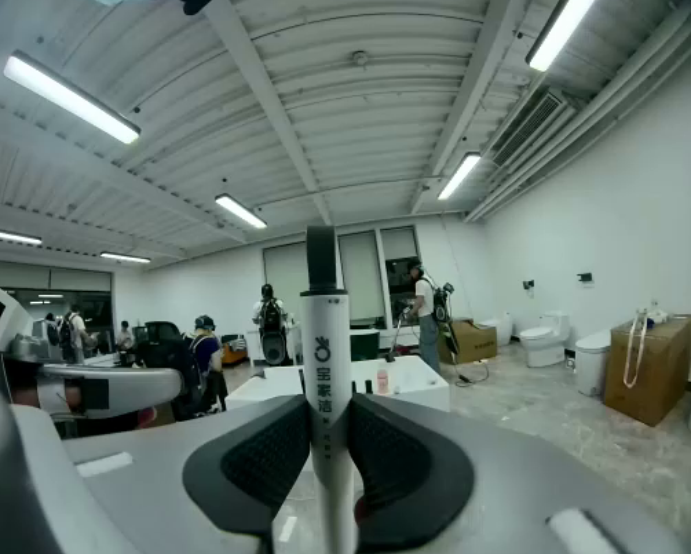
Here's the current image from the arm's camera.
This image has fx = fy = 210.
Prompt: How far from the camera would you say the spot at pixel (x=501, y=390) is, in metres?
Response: 1.707

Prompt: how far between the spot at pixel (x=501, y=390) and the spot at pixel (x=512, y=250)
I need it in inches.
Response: 99.5

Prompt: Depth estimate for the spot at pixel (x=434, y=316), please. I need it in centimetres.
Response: 232.3

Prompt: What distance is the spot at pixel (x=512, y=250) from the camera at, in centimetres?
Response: 313.4

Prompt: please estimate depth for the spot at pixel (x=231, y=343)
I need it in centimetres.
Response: 355.7

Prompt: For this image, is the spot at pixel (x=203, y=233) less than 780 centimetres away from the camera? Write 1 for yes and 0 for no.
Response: 1

